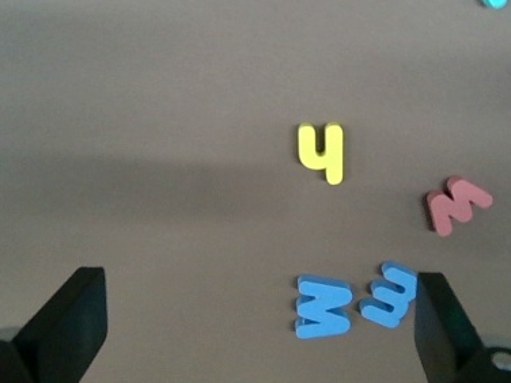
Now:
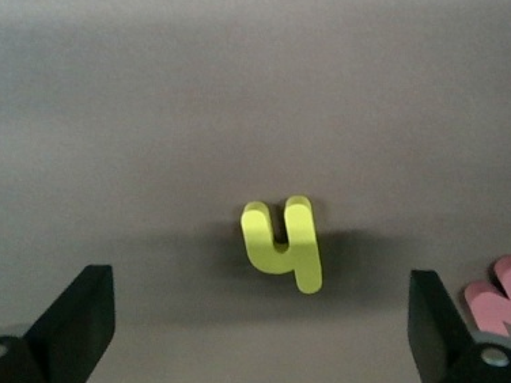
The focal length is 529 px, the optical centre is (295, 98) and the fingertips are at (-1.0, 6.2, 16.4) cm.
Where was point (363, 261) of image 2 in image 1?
[367, 169]
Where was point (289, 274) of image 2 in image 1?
[321, 170]
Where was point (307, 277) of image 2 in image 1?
[334, 174]
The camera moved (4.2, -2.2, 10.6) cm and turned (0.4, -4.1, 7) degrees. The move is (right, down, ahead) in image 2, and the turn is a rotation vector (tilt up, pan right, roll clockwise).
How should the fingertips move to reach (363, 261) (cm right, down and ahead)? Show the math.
In image 1: (367, 169)
Lens distortion: small
Without the rotation = (367, 169) rotated by (-0.4, 4.1, -7) degrees = (415, 162)
Disparity in y = 162 − 261 = -99 px
Pixels from centre = 162 − 98 = 64 px
Depth = (focal length × move down − pixels from centre × move ahead) ÷ disparity = (529 × (-2.2) − 64 × 10.6) ÷ (-99) = (-1163.8 − 678.4) ÷ (-99) = -1842.2 ÷ (-99) = 18.6 cm
Right of the camera = (x − centre x) × depth ÷ focal length = (363 − 295) × 18.6 ÷ 529 = 2.4 cm
Down from the camera = (y − centre y) × depth ÷ focal length = (261 − 98) × 18.6 ÷ 529 = 5.7 cm
From the fingertips = (right, down, depth) − fingertips = (2.4, 5.7, 18.6) − (-1.0, 6.2, 16.4) = (3.4, -0.5, 2.2) cm
Would closing now pinch that exact spot? no
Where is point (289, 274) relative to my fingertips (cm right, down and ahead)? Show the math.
In image 1: (321, 170)
Lens distortion: small
Without the rotation = (321, 170) rotated by (-0.4, 4.1, -7) degrees = (368, 168)
Disparity in y = 168 − 274 = -106 px
Pixels from centre = 168 − 98 = 70 px
Depth = (focal length × move down − pixels from centre × move ahead) ÷ disparity = (529 × (-2.2) − 70 × 10.6) ÷ (-106) = (-1163.8 − 742) ÷ (-106) = -1905.8 ÷ (-106) = 18.0 cm
Right of the camera = (x − centre x) × depth ÷ focal length = (289 − 295) × 18.0 ÷ 529 = -0.2 cm
Down from the camera = (y − centre y) × depth ÷ focal length = (274 − 98) × 18.0 ÷ 529 = 6.0 cm
From the fingertips = (right, down, depth) − fingertips = (-0.2, 6.0, 18.0) − (-1.0, 6.2, 16.4) = (0.8, -0.2, 1.6) cm
Would closing now pinch that exact spot? maybe
